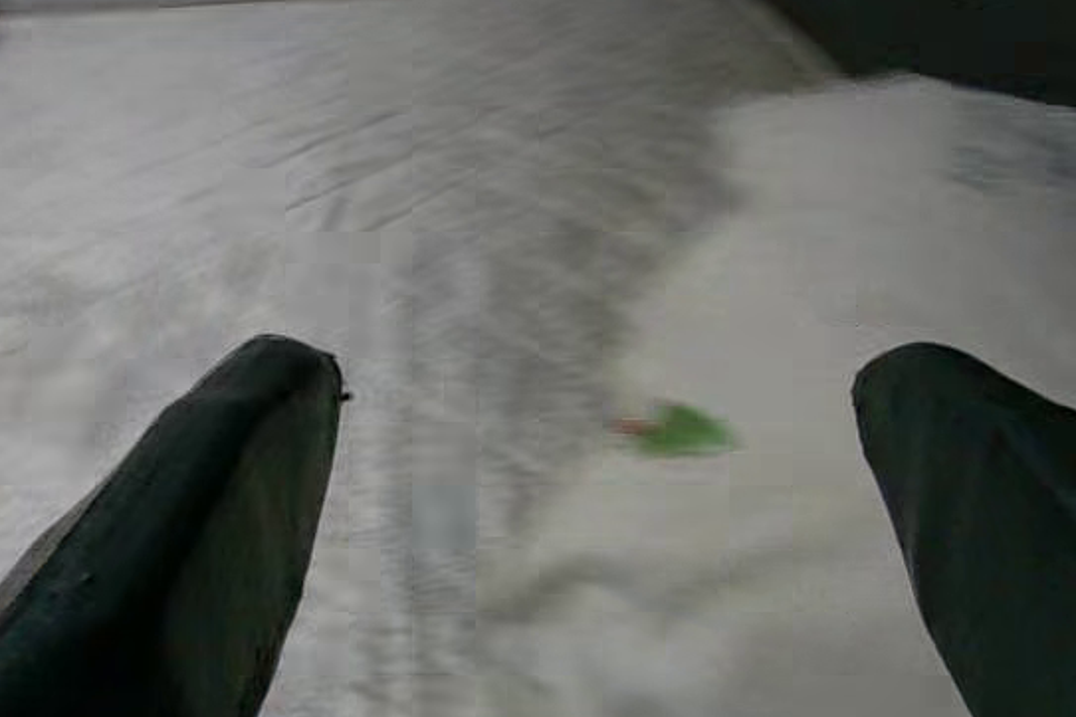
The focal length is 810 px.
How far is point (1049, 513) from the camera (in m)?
0.07
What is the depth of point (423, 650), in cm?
44.7
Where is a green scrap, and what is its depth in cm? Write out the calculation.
Location: (682, 430)
Opposite edges: (621, 430), (728, 430)
Span in pixels = 728 - 621 = 107 px
Physical span ~ 5.5 cm
Distance from the camera = focal length * physical span / span in pixels = 810 * 5.5 / 107 = 41.6 cm
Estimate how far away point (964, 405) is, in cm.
8.2
